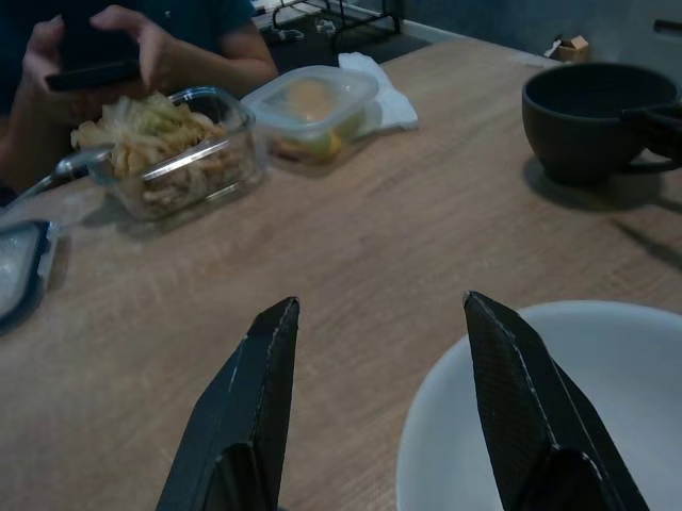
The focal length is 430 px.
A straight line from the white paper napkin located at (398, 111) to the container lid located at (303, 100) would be 9.9 centimetres long.
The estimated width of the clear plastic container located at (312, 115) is 12.2 centimetres.
